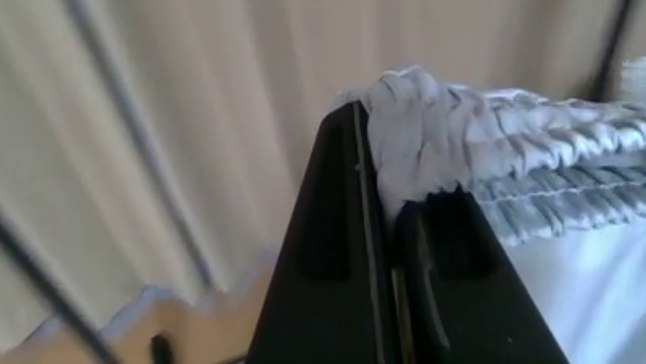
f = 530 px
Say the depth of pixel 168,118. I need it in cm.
It's 80.7 cm away.
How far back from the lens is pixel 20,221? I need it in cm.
85.6 cm.
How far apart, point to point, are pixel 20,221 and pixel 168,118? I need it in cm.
Approximately 30.2 cm.
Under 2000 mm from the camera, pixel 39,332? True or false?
True
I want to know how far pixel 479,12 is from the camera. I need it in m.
Close to 0.819 m.
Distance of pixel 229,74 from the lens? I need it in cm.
Estimated at 80.3 cm.
